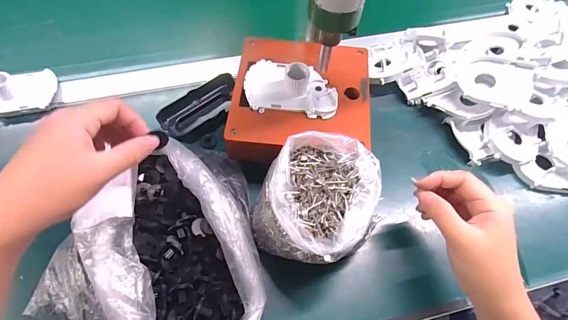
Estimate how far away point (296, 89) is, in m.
0.349
